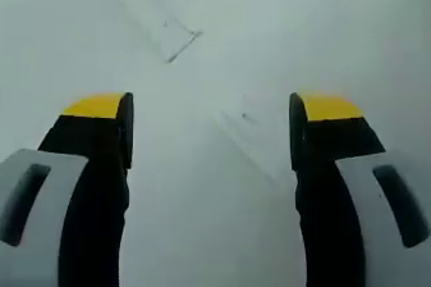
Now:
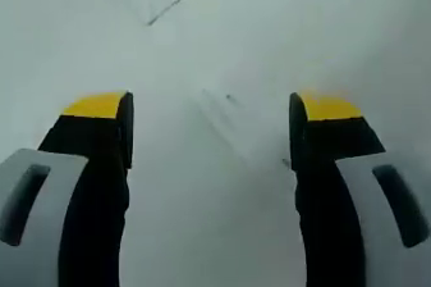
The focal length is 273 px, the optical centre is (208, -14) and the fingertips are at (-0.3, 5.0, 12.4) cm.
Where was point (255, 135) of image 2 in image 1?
[278, 154]
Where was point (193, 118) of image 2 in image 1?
[214, 137]
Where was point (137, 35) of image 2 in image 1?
[158, 70]
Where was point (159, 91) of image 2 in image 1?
[180, 115]
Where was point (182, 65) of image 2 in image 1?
[200, 93]
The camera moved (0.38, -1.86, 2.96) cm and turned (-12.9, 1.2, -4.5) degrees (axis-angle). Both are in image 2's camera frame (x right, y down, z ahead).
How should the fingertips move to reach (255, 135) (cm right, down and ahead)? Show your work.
Match in image 1: (278, 154)
Lens distortion: too large to triangulate
Depth: about 16.2 cm
Right of the camera: about 3.2 cm
Down from the camera: about 10.0 cm
From the fingertips = (right, down, depth) - fingertips = (3.2, 10.0, 16.2) - (-0.3, 5.0, 12.4) = (3.5, 5.0, 3.8) cm
Would the fingertips close on that exact spot? no
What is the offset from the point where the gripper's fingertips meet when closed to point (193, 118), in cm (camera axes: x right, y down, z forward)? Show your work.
Match in image 1: (214, 137)
Lens distortion: too large to triangulate
Depth: about 17.0 cm
Right of the camera: about -1.0 cm
Down from the camera: about 9.0 cm
From the fingertips = (right, down, depth) - fingertips = (-1.0, 9.0, 17.0) - (-0.3, 5.0, 12.4) = (-0.7, 4.0, 4.6) cm
Would the fingertips close on that exact spot? no
